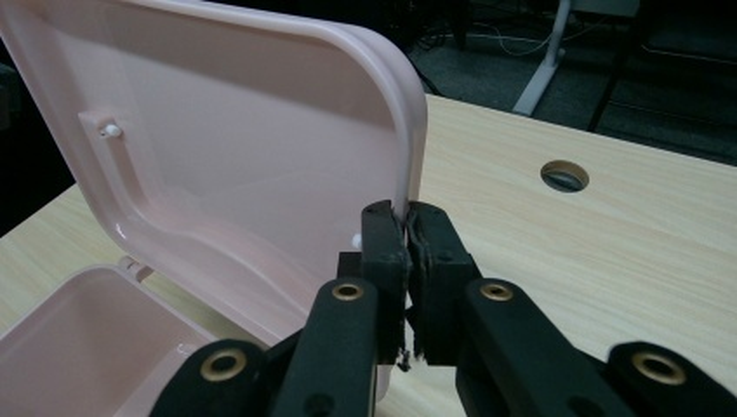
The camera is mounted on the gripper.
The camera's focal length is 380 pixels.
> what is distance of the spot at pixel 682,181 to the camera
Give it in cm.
39.4
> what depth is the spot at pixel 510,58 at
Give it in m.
1.686
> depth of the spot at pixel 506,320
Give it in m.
0.062
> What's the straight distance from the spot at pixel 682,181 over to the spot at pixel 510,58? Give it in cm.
147.6
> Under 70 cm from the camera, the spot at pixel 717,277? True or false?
true
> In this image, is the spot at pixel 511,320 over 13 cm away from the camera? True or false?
false
